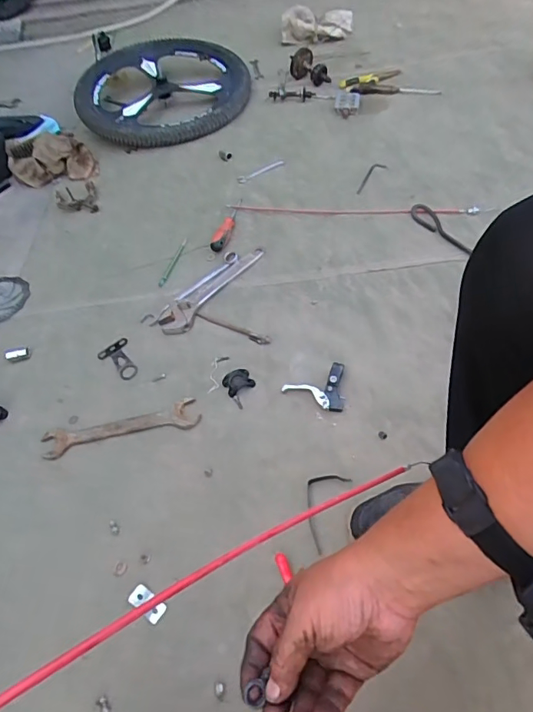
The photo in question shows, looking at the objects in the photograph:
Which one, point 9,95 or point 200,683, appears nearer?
point 200,683

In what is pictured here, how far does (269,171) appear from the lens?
1256 mm

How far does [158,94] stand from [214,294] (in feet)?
2.847

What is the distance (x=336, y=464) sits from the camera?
0.722 meters

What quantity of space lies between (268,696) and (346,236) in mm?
877

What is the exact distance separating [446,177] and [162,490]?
36.43 inches

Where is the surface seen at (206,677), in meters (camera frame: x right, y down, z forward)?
(-0.072, 0.389, 0.583)

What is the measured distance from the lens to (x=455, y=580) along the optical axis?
0.308 metres

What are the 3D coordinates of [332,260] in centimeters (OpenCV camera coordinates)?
(13.8, -20.1, 100.8)

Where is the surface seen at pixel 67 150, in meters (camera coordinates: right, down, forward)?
(-0.552, -0.571, 1.336)

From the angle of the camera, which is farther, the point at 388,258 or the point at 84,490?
the point at 388,258

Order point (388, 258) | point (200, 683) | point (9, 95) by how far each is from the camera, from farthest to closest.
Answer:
point (9, 95), point (388, 258), point (200, 683)

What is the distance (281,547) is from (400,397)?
0.304 metres

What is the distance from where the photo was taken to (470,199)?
1.051 metres

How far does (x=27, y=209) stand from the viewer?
1.257 meters

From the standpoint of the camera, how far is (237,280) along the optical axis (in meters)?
1.024

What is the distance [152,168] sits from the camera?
4.389ft

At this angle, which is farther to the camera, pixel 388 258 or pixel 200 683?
pixel 388 258

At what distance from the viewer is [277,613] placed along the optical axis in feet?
1.201

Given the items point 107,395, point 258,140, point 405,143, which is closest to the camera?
point 107,395

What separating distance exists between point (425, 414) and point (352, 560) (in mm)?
474

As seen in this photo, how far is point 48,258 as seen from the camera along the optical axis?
1.148 meters

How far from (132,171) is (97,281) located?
0.438 meters
